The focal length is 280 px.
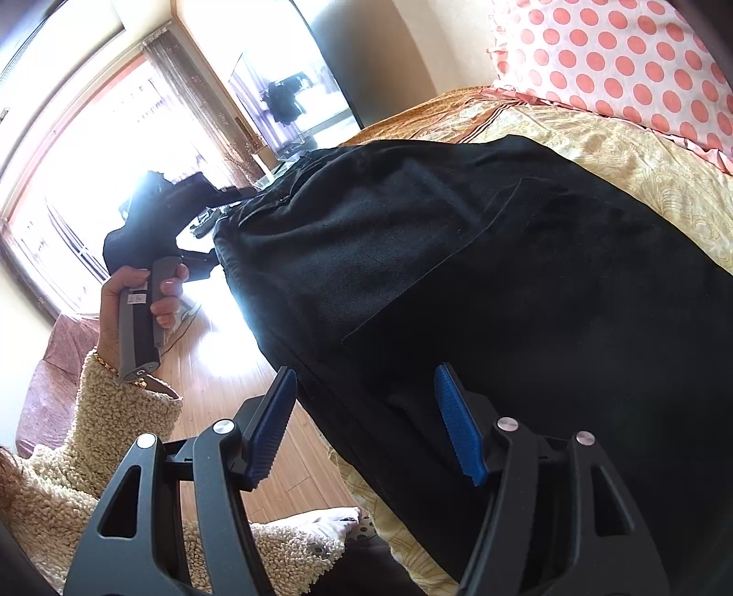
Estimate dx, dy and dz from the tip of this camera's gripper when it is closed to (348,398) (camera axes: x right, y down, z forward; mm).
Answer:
(-10, 12, 2)

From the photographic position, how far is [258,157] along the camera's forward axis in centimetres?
192.8

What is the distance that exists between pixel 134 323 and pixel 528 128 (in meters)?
0.457

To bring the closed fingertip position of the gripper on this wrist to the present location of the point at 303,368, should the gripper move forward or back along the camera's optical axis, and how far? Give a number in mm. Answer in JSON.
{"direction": "forward", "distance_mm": 26}

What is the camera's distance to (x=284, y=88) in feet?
8.599

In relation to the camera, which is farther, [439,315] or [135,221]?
[135,221]

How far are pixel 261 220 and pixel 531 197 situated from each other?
0.269 metres

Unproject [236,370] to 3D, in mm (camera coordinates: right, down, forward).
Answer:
(-743, 413, 1456)

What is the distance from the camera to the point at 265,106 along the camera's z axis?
2.756 metres

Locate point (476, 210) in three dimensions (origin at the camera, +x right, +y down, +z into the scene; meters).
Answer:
(0.079, -0.063, 0.186)

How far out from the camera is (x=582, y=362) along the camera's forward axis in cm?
9.8

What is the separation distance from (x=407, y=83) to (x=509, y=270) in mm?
788

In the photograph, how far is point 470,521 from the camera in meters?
0.075

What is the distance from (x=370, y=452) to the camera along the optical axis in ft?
0.350

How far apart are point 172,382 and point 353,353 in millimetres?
2203

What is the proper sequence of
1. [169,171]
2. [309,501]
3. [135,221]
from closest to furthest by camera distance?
[135,221], [309,501], [169,171]

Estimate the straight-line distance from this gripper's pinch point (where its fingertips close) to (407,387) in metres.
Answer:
0.019

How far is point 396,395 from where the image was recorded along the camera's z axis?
0.416 ft

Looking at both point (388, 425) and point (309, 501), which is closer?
point (388, 425)

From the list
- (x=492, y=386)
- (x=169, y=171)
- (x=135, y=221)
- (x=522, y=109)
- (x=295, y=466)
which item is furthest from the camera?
(x=169, y=171)

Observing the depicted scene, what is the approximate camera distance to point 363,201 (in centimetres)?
24.9

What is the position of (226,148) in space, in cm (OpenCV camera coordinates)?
(-154.3, -164.6, 252.7)

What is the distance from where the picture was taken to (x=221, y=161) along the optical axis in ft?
8.635

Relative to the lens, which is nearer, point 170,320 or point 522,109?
point 170,320

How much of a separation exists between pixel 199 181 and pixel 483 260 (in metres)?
0.242

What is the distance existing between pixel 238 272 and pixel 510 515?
26.9 centimetres

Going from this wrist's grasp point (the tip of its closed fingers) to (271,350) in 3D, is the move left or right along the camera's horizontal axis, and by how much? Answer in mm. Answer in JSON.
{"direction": "left", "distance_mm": 62}
